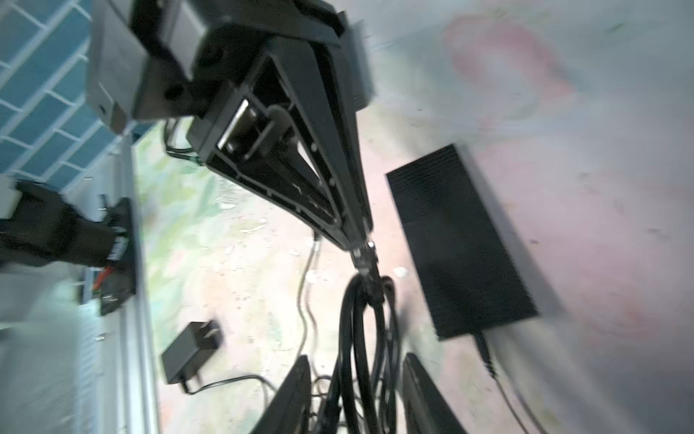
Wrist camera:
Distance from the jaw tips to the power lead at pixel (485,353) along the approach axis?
5.2 centimetres
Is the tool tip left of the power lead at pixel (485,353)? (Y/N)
Y
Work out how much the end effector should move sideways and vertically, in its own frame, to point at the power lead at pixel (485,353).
right: 9.3 centimetres / down: 6.2 centimetres
